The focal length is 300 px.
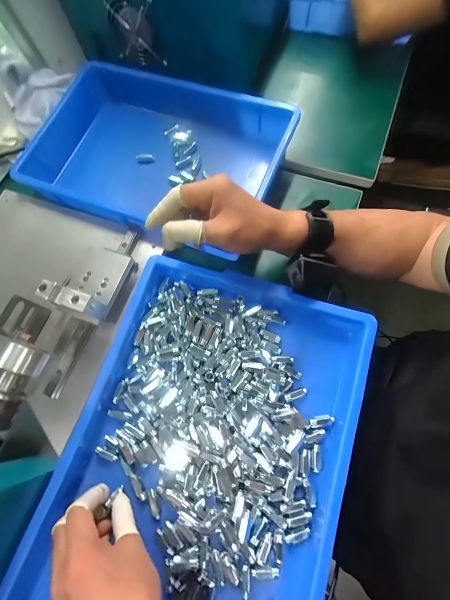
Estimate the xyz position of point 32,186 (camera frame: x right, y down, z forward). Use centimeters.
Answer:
(-27.9, -16.4, 42.6)

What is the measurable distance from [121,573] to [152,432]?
124mm

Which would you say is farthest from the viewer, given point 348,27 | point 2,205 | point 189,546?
point 348,27

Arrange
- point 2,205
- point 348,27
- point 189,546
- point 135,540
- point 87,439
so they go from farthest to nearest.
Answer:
point 348,27
point 2,205
point 87,439
point 189,546
point 135,540

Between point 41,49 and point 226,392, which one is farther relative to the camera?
point 41,49

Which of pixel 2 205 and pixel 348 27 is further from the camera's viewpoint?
pixel 348 27

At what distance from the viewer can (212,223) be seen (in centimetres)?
29.3

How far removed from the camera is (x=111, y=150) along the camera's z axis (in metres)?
0.561

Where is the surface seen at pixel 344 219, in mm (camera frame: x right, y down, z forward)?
(142, -96, 351)

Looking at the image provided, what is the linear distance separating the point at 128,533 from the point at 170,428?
10.1cm

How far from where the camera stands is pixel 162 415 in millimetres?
346

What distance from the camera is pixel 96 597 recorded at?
23.7cm

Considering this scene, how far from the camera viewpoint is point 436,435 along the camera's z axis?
0.880 feet

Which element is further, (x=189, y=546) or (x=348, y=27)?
(x=348, y=27)

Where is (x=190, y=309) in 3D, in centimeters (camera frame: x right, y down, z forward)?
(-4.5, 1.3, 39.1)

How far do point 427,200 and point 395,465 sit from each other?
0.772 meters

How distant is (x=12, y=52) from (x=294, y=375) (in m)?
0.797

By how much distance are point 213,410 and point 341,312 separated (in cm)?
18.7

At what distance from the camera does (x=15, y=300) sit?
0.340 m

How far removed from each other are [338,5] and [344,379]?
57.8 centimetres

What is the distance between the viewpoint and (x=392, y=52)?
0.486 meters

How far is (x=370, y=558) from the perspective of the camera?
352mm

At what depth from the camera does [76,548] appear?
253 mm
